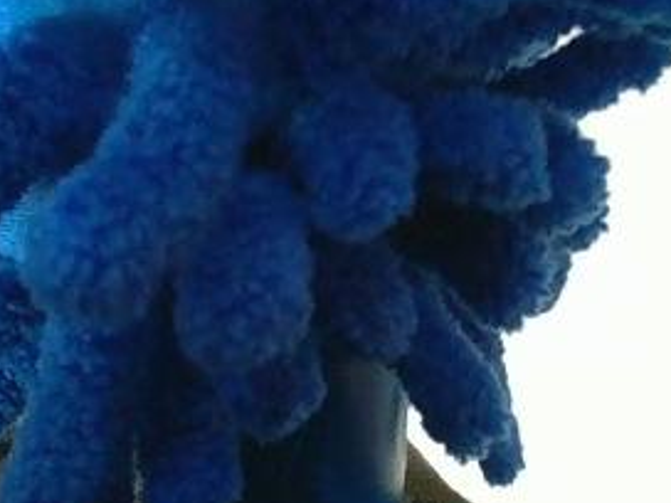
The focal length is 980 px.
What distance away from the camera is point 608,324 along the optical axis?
41.4cm

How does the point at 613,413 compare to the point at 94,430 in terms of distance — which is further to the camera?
the point at 613,413

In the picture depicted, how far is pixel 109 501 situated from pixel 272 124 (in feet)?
0.10

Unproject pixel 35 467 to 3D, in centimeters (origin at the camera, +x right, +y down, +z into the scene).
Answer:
(-2.2, 1.6, 7.0)

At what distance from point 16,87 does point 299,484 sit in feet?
0.14

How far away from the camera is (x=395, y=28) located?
73mm

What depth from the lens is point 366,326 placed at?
7.7cm

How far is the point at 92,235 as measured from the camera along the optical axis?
6.1cm

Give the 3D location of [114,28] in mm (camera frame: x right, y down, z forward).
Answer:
(-16, -16, 72)

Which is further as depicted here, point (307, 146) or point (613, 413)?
point (613, 413)

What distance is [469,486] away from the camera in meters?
0.43

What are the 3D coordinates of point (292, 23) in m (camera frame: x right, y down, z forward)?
(-0.003, -0.017, 0.073)

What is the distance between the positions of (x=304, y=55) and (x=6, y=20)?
0.073 feet

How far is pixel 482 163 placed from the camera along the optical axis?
7.5cm

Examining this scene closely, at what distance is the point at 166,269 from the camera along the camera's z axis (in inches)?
2.59

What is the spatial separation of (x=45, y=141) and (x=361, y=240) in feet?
0.08

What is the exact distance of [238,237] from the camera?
0.224 feet

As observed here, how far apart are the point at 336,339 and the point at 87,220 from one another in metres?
0.03

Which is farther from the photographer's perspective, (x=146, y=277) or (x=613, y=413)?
(x=613, y=413)

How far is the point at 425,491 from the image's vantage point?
106mm
